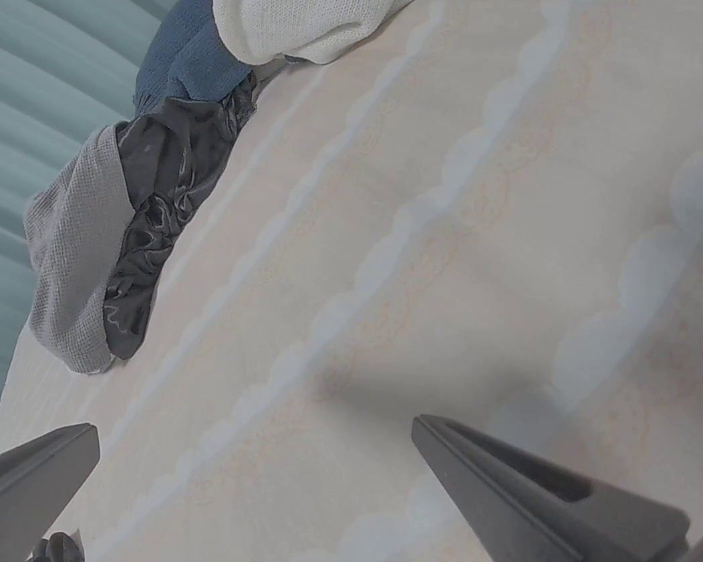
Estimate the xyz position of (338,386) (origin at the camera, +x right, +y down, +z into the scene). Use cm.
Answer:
(-0.4, 4.0, 13.3)

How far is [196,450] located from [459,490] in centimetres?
14.2

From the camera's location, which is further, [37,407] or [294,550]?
[37,407]

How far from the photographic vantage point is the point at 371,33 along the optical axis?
0.653 ft

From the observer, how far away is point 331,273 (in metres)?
0.156

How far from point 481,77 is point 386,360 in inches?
4.96

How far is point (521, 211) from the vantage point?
114 millimetres

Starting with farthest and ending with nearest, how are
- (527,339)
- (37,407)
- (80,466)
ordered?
1. (37,407)
2. (527,339)
3. (80,466)

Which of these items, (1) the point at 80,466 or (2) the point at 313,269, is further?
(2) the point at 313,269

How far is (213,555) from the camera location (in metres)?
0.128

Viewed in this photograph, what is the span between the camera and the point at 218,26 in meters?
0.187

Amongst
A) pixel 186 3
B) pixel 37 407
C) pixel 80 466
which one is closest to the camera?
pixel 80 466

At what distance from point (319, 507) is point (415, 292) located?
0.085 m

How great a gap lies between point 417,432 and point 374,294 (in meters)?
0.054

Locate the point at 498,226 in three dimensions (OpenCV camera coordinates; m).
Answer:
(0.050, -0.017, 0.118)

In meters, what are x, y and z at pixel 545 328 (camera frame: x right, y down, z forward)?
(0.056, 0.014, 0.098)

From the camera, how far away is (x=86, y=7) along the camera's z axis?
769 mm

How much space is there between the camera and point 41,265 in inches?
8.19

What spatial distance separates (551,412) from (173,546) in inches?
7.26

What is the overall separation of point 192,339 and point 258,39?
0.212m

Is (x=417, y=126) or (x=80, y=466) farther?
(x=417, y=126)

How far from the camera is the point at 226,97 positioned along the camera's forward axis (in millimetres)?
273

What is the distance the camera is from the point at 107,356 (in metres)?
0.240
